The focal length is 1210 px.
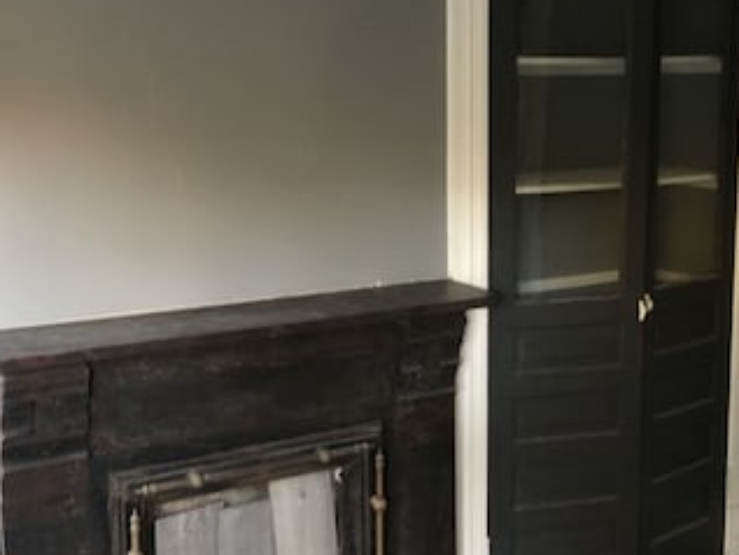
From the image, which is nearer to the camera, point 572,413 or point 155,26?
point 155,26

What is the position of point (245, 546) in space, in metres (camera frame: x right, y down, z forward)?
(-0.28, 0.62, 2.77)

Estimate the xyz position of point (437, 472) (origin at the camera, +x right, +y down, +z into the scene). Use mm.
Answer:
(172, 494, 3044)

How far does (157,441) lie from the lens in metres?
2.64

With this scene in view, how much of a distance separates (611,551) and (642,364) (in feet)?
1.81

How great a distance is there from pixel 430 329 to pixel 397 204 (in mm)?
329

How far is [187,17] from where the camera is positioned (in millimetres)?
2655

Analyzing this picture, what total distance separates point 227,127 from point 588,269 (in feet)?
3.75

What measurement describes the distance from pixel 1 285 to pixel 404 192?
3.23ft

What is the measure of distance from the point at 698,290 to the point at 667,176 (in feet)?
1.20

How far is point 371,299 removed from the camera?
2877 millimetres

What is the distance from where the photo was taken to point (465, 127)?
305 cm

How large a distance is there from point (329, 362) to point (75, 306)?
0.58m

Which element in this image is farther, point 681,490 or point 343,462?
point 681,490

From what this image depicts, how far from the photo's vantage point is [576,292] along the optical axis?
3.30 metres

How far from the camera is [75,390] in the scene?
8.08 feet

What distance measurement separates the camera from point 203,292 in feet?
9.07

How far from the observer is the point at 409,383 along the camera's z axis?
9.68ft

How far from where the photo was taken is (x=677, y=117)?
345cm

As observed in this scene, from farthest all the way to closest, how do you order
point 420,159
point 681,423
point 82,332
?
1. point 681,423
2. point 420,159
3. point 82,332

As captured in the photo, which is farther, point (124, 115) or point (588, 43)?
point (588, 43)

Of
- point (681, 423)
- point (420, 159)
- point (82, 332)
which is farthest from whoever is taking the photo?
point (681, 423)

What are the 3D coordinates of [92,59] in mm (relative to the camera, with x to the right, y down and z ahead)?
(-572, -451, 2568)
